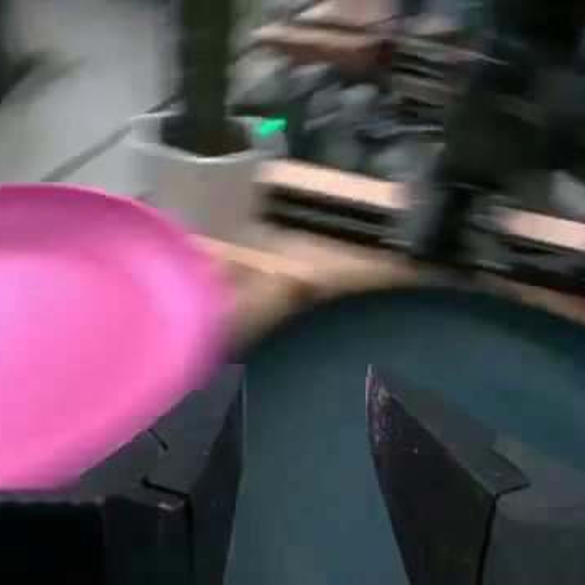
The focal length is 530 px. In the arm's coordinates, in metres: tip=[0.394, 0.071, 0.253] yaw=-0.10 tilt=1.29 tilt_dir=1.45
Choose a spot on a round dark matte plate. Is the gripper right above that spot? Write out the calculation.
Round dark matte plate: at (559, 387)
Going straight down, the gripper lands at: (285, 568)
Offset right in the image ~ 0.112 m
Offset up in the image ~ 0.070 m
Image right, in the arm's axes = (cos(yaw), sin(yaw)) = (cos(-0.10), sin(-0.10)) = (0.995, -0.100)
Image up, in the arm's axes = (-sin(yaw), cos(yaw)) = (0.100, 0.995)
Move = offset right * image right + offset up * image up = 0.112 * (0.995, -0.100) + 0.070 * (0.100, 0.995) = (0.118, 0.058) m
Target = tip + move = (0.394, 0.071) + (0.118, 0.058) = (0.512, 0.129) m
Length of the move = sqrt(0.118**2 + 0.058**2) = 0.131 m
Lined up (within 0.02 m)? 0.131 >= 0.02, so no
